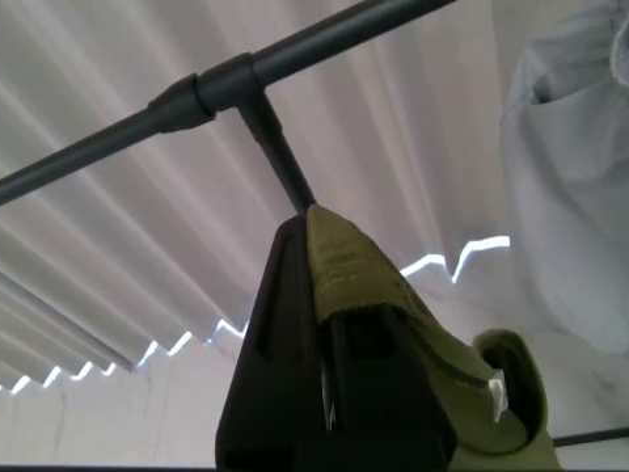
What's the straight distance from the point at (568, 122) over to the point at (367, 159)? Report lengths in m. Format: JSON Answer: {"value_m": 0.8}
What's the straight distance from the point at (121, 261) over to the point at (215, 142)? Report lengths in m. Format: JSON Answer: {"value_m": 0.6}
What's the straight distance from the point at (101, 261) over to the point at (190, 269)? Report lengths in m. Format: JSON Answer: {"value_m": 0.3}
